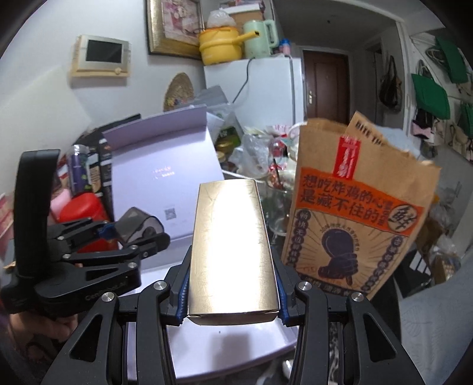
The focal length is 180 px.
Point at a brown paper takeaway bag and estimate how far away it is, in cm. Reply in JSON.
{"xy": [354, 207], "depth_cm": 14.5}
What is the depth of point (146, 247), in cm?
15.1
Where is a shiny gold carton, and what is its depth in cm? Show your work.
Pixel: (231, 245)
Edges: (191, 252), (271, 252)
Apparent size = 271 - 191 = 80 px
Actual size ≈ 4.5 cm
Depth = focal length × actual size / apparent size = 180 × 4.5 / 80 = 10.1 cm
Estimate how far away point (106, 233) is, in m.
0.160
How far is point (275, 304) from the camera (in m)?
0.073
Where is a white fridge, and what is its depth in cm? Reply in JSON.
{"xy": [266, 86], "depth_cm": 75.3}
